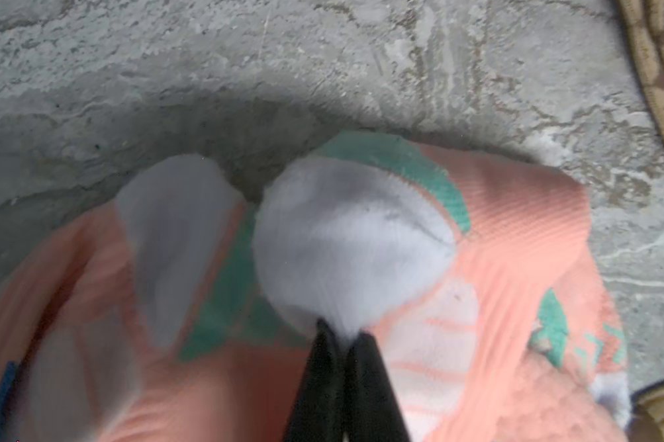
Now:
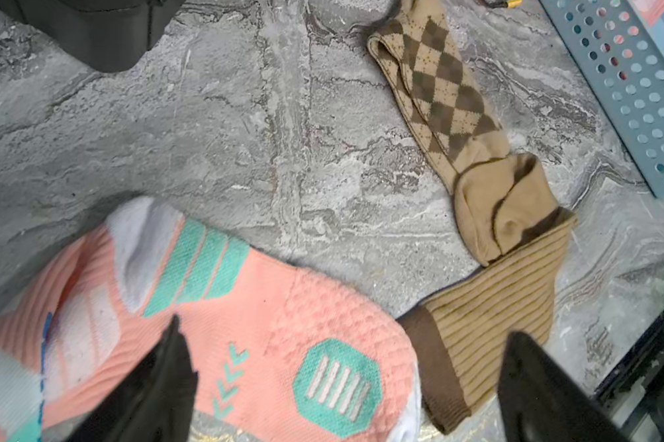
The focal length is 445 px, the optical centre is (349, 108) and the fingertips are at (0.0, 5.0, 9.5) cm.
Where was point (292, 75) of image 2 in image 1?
out of view
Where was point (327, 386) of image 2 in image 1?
out of view
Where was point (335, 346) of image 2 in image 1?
out of view
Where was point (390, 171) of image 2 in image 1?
[605, 166]
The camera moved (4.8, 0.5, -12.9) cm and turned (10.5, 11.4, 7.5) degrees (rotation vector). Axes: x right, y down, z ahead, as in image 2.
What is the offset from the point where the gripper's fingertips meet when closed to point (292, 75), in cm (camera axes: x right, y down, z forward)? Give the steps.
In image 1: out of view, so can't triangulate
Estimated depth ~ 34.0 cm
Right of the camera = (x - centre x) * depth / focal length = (292 - 349) * 34.0 / 445 = -4.4 cm
Down from the camera = (y - centre y) * depth / focal length = (75 - 108) * 34.0 / 445 = -2.5 cm
Offset = (right, down, depth) - fingertips = (-4.4, -2.5, 34.0) - (0.0, 5.0, 9.5) = (-4.4, -7.5, 24.5) cm
Would closing now pinch that exact spot? no
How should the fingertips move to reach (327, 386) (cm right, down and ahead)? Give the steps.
In image 1: out of view, so can't triangulate
Estimated depth ~ 25.3 cm
Right of the camera ~ -1.3 cm
Down from the camera ~ 14.9 cm
Offset = (right, down, depth) - fingertips = (-1.3, 14.9, 25.3) - (0.0, 5.0, 9.5) = (-1.3, 9.9, 15.8) cm
Would closing now pinch that exact spot? no
